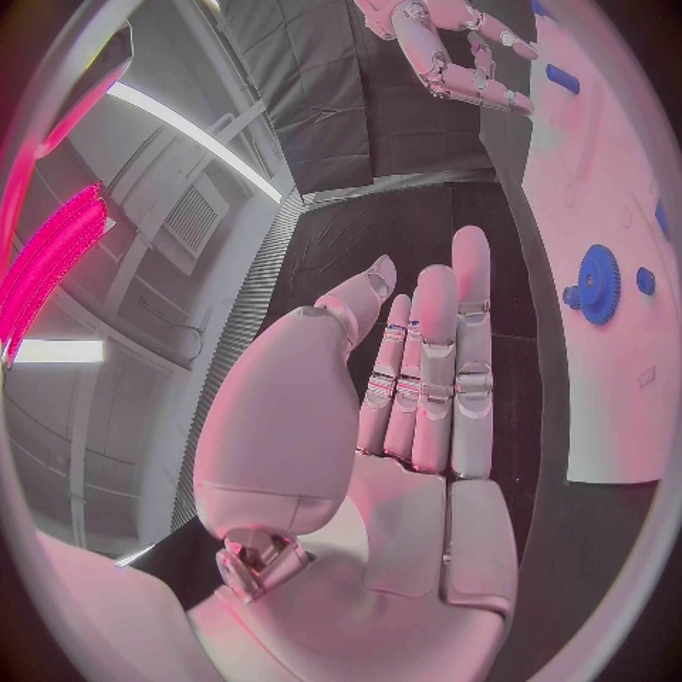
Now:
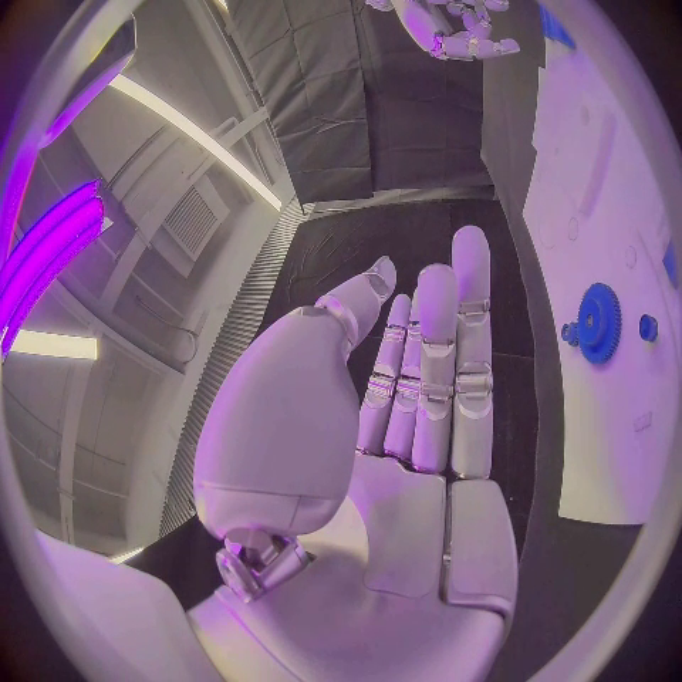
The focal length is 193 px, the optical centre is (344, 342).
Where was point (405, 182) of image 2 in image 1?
[405, 168]
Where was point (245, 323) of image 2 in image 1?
[249, 316]
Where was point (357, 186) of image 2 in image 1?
[357, 174]
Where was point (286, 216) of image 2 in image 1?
[286, 207]
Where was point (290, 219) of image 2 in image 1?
[291, 210]
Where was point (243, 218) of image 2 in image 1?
[243, 212]
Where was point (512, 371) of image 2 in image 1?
[516, 352]
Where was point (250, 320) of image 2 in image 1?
[254, 313]
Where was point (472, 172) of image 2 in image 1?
[472, 155]
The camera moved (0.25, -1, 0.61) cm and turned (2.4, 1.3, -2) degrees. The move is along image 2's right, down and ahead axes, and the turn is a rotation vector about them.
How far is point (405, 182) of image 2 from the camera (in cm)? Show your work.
Match in image 1: (405, 168)
Lens distortion: too large to triangulate
Estimated depth: about 100.2 cm
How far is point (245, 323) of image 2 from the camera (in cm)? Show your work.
Match in image 1: (249, 316)
Lens distortion: too large to triangulate
Estimated depth: about 115.6 cm
